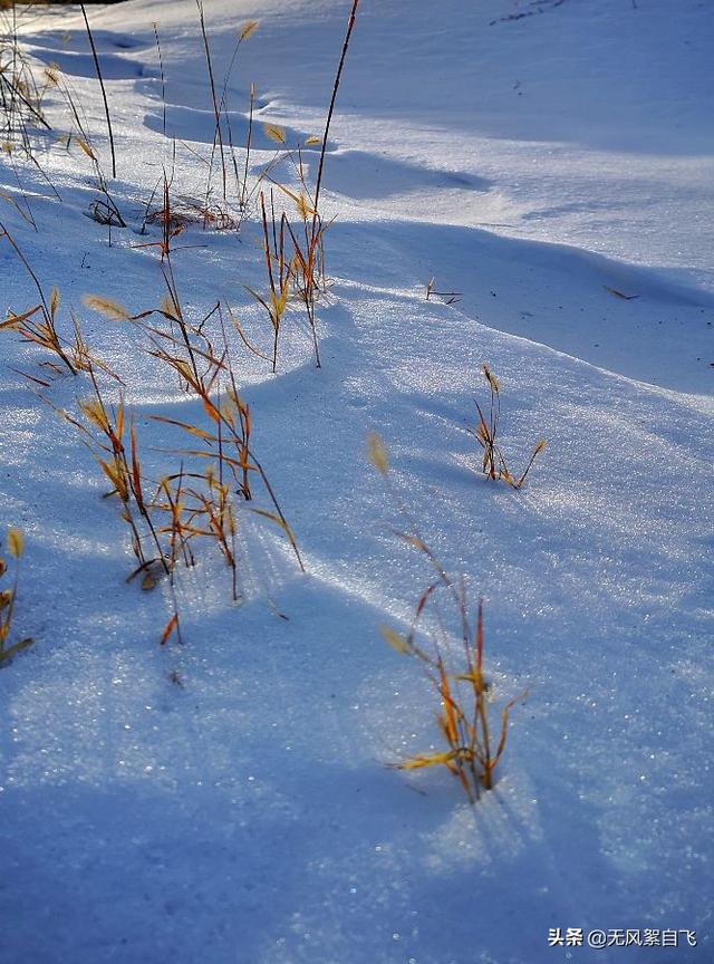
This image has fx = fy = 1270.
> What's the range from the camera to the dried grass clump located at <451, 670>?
102.8 centimeters
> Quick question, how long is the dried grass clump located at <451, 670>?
29.0 centimeters
